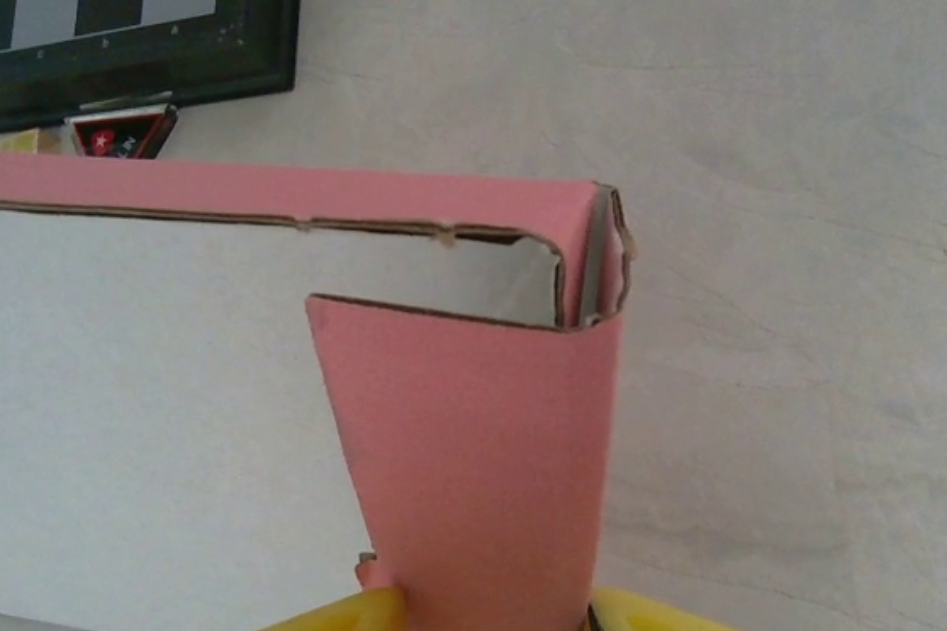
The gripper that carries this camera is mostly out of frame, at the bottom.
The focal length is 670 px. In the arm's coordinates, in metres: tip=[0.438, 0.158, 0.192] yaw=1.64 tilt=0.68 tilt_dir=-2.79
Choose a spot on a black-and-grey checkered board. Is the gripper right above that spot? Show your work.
Black-and-grey checkered board: at (4, 5)
Going straight down, the gripper lands at: (491, 623)
Error right in the picture ≈ -0.282 m
Error up in the picture ≈ 0.266 m
Picture right, in the arm's axes = (cos(yaw), sin(yaw)) = (cos(1.64), sin(1.64)) = (-0.069, 0.998)
Picture up, in the arm's axes = (-sin(yaw), cos(yaw)) = (-0.998, -0.069)
Move = error right × picture right + error up × picture up = -0.282 × (-0.069, 0.998) + 0.266 × (-0.998, -0.069) = (-0.246, -0.300) m
Target = tip + move = (0.438, 0.158) + (-0.246, -0.300) = (0.192, -0.142) m
Distance to move = √((-0.246)² + (-0.300)²) = 0.388 m
Lined up (within 0.02 m)? 0.388 ≥ 0.02, so no
